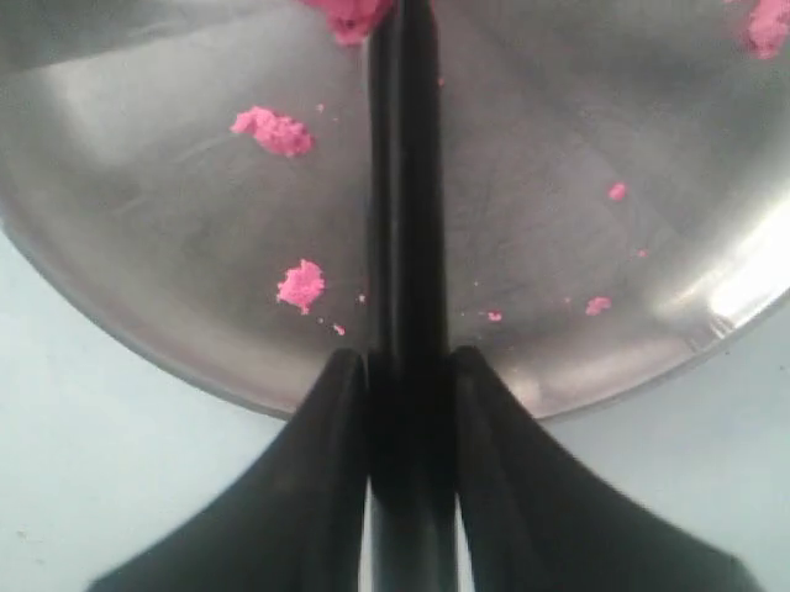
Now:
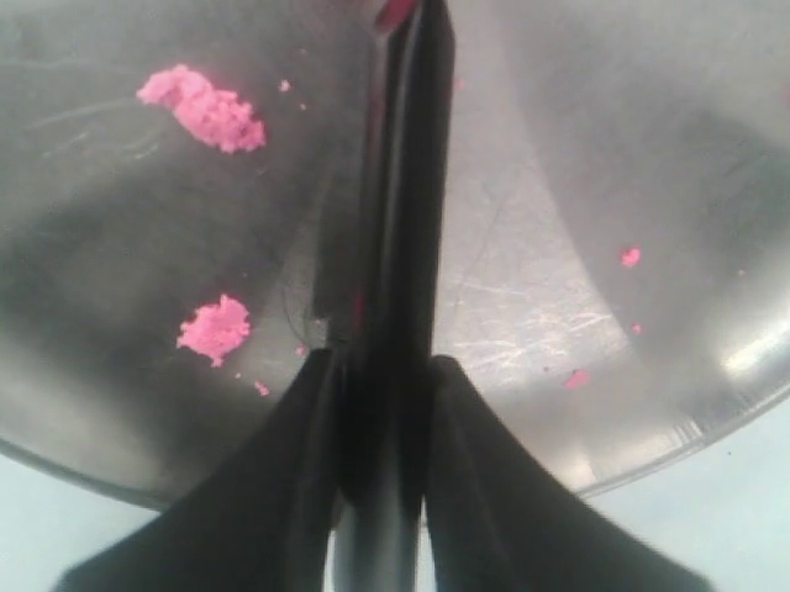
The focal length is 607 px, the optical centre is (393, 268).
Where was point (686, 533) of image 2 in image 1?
[716, 480]
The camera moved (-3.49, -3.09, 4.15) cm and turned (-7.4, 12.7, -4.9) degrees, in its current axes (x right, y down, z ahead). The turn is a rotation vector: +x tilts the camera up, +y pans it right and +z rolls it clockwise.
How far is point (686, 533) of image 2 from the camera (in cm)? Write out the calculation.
Match in image 1: (716, 480)
Lens distortion: small
With the camera's turn undone = (716, 480) rotated by (7.4, -12.7, 4.9) degrees = (538, 400)
Shift in x = 538 - 686 = -148 px
Pixels from centre = 538 - 393 = 145 px
Depth = (focal length × move right - pixels from centre × move ahead) / shift = (607 × (-3.49) - 145 × 4.15) / (-148) = (-2118.43 - 601.75) / (-148) = -2720.18 / (-148) = 18.4 cm
